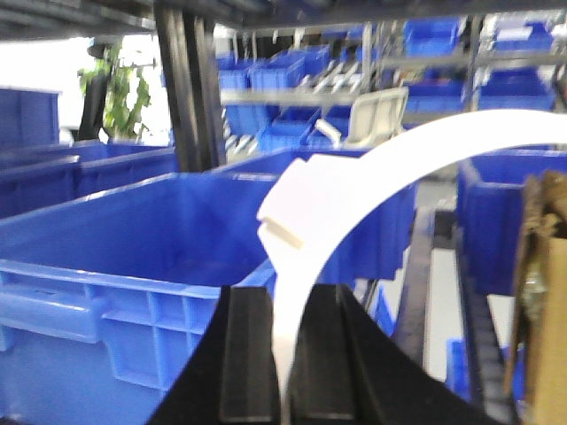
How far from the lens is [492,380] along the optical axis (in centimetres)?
46.2

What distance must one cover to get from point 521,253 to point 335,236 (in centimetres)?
28.9

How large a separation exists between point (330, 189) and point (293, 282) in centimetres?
2.7

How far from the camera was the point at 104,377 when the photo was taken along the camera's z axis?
1.102 ft

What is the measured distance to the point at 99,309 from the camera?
0.306 m

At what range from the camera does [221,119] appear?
3.390 ft

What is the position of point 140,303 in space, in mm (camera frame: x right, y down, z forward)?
(-97, 72, 301)

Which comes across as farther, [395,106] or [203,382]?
[395,106]

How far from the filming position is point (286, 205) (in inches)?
4.80

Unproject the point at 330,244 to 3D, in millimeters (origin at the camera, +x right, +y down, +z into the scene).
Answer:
(12, 12, 110)

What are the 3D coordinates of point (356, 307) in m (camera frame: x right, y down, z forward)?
(0.018, 0.026, 0.104)

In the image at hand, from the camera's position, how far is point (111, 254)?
1.981ft

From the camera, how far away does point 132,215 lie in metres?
0.642

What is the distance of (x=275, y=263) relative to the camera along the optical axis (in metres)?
0.113

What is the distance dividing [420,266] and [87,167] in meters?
0.629

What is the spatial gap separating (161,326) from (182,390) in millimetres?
233

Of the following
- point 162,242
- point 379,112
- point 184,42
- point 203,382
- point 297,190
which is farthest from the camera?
point 379,112

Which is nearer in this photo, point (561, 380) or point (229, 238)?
point (561, 380)

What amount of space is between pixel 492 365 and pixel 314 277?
47.2 cm

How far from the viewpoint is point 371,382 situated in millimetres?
75

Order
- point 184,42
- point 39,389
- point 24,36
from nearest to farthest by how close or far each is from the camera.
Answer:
point 39,389 < point 184,42 < point 24,36

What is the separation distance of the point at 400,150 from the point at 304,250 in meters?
0.035

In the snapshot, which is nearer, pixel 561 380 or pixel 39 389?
pixel 561 380
